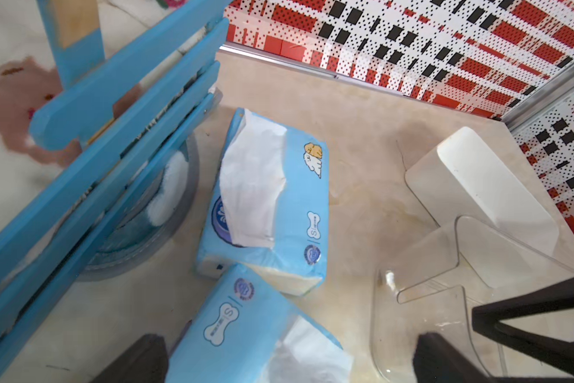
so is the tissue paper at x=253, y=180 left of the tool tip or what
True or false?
True
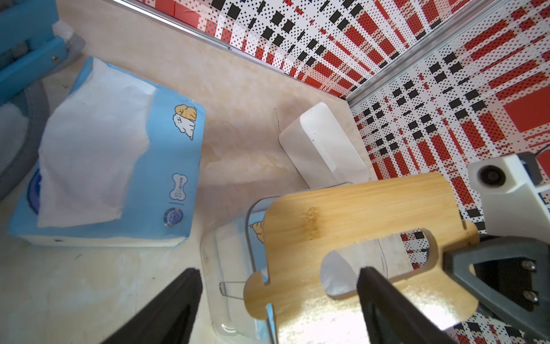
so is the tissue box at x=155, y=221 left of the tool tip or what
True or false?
True
